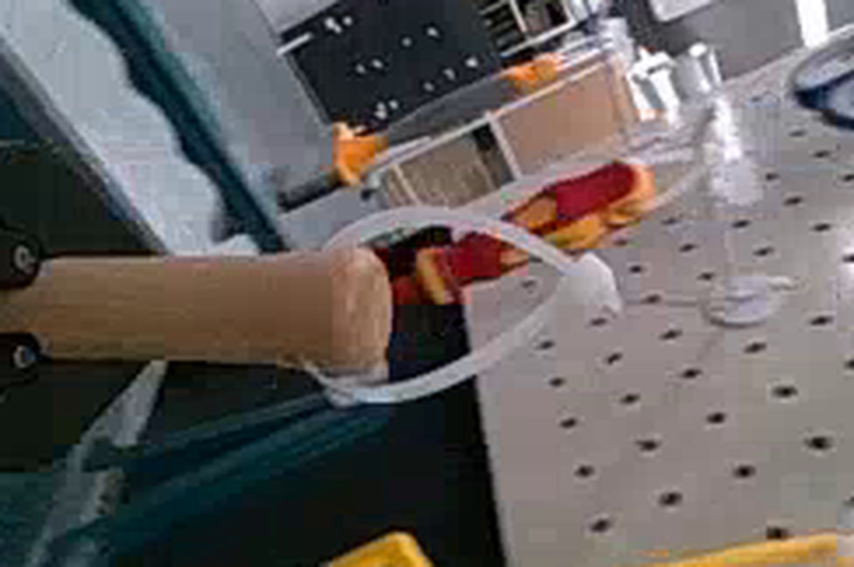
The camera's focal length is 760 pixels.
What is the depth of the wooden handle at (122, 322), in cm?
11.6
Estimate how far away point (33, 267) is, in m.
0.112
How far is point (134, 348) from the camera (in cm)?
11.3
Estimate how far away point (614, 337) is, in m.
0.372
